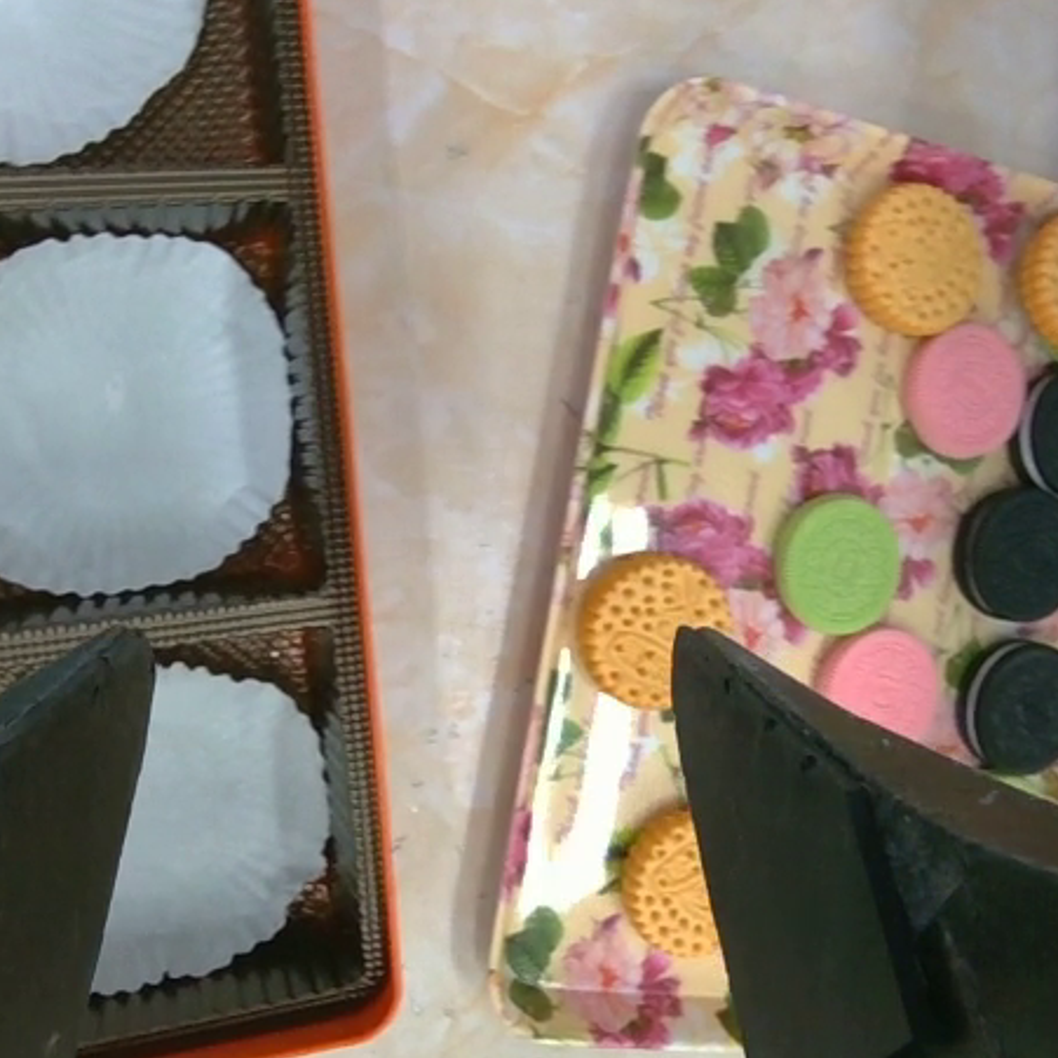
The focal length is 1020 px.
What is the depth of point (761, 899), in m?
0.111
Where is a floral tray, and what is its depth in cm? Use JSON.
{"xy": [747, 407], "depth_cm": 32.3}
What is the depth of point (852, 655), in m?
0.329
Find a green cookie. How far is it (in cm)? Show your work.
Position in the image: (836, 552)
Edges: (837, 496), (837, 634)
Size in pixels = 634 - 496 = 138 px
True size ≈ 4.5 cm
Distance = focal length * true size / size in pixels = 1020 * 4.5 / 138 = 33.3 cm
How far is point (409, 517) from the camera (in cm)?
30.3
